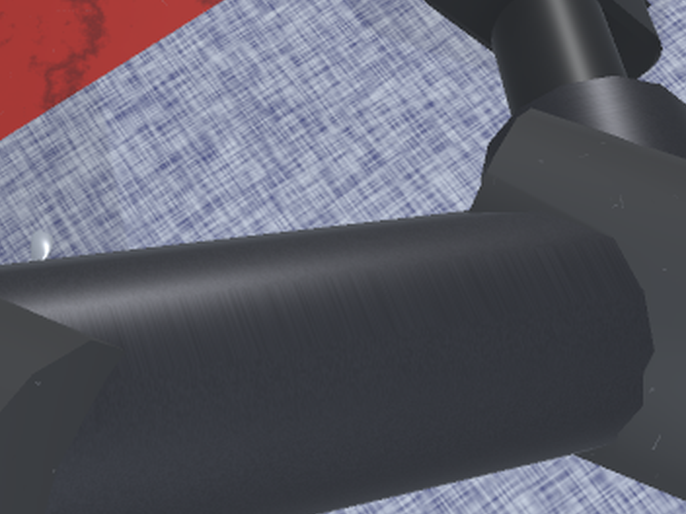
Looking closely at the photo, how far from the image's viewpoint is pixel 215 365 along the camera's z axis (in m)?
0.286

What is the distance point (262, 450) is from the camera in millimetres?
293

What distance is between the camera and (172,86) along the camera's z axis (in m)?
0.695

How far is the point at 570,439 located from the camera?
354 millimetres

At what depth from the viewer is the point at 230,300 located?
297mm

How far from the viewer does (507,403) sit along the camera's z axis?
33.0 cm

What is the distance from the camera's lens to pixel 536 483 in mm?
593

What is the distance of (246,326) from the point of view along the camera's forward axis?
29.5 centimetres
